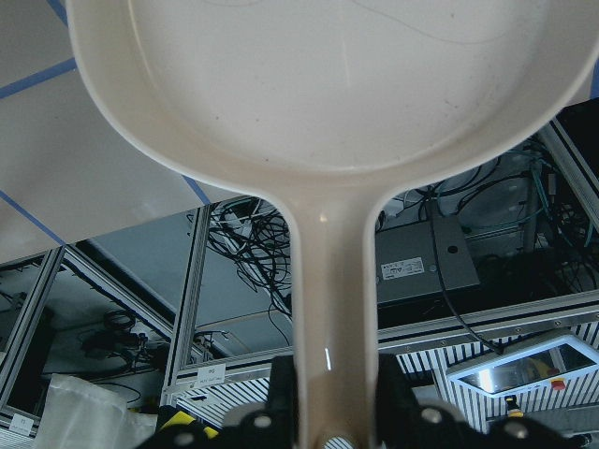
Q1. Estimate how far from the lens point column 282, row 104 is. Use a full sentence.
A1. The estimated depth of point column 282, row 104 from the camera is 0.227 m.

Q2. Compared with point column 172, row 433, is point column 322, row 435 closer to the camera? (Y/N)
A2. N

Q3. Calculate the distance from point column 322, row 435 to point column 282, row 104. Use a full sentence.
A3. The Euclidean distance from point column 322, row 435 to point column 282, row 104 measures 0.157 m.

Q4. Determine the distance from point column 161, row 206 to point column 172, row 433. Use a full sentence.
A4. Going straight from point column 161, row 206 to point column 172, row 433 covers 0.535 m.

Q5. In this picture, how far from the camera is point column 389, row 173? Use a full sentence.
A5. The z-distance from the camera to point column 389, row 173 is 0.198 m.

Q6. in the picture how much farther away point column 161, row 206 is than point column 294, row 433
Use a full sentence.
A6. The range offset of point column 161, row 206 beyond point column 294, row 433 is 0.472 m.

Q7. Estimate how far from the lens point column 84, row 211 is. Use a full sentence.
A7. The camera depth at point column 84, row 211 is 0.611 m.

